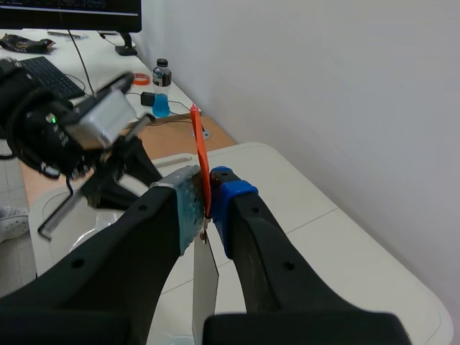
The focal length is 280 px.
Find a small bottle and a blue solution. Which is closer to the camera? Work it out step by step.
Small bottle: pixel (162, 73), depth ≈ 100.5 cm
Blue solution: pixel (160, 108), depth ≈ 111.8 cm
Comparison: 100.5 < 111.8
Closer to the camera: small bottle
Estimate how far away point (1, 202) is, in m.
1.507
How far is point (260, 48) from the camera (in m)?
0.852
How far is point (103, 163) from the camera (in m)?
0.283
